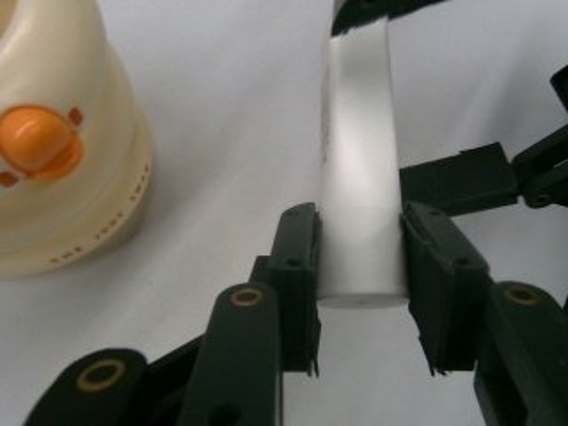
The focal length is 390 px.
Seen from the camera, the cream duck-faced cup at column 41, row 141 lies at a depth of 3.9 inches.
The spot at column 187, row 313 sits 6.9 inches from the camera.
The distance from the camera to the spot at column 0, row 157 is 3.8 inches.
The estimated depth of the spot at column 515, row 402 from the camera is 2.4 inches.
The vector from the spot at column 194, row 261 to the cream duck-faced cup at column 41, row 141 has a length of 3.7 inches.
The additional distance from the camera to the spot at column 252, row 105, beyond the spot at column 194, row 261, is 1.2 inches.
